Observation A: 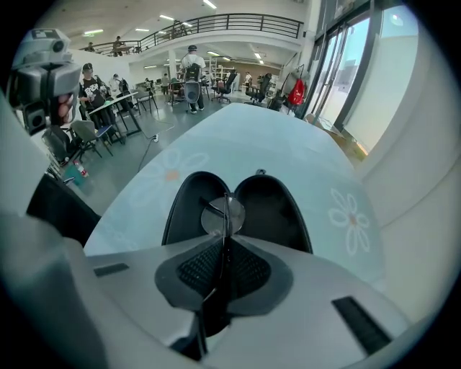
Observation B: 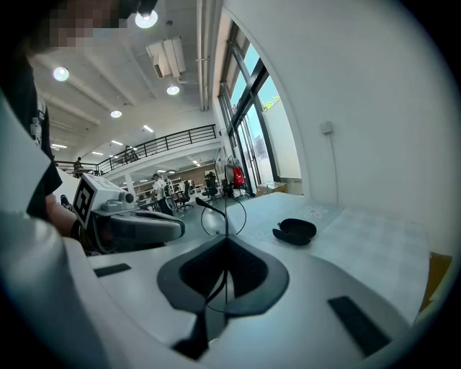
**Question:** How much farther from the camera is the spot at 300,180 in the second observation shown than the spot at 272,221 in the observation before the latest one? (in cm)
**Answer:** 142.1 centimeters.

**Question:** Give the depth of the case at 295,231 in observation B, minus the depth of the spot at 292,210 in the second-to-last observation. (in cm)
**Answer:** 30.7 centimeters.

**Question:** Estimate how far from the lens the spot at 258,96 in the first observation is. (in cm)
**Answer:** Approximately 282.5 centimeters.

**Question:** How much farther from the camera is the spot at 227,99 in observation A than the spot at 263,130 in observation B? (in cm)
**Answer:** 136.5 centimeters.

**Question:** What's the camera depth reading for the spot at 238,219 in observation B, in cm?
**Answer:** Approximately 71.8 centimeters.

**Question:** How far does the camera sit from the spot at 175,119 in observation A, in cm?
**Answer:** Approximately 213.3 centimeters.

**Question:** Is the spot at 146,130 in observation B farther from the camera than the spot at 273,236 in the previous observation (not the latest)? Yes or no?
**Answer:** Yes.

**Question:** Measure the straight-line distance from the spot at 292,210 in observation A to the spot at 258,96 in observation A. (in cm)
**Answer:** Approximately 392.8 centimeters.

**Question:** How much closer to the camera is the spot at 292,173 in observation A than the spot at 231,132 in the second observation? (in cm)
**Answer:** 397.9 centimeters.

